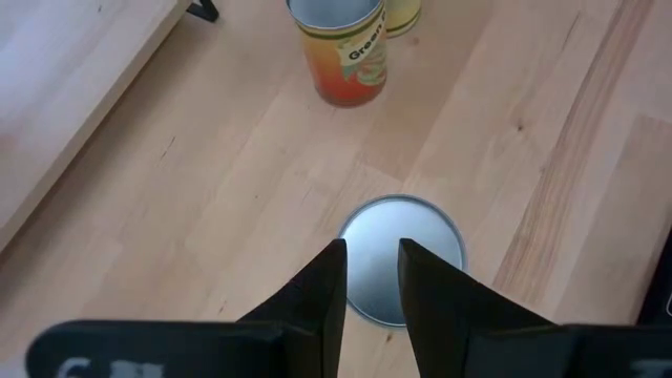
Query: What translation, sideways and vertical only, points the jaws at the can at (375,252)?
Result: Correction is 0.8 centimetres right and 3.3 centimetres down.
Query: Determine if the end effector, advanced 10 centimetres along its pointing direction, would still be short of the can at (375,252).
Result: no
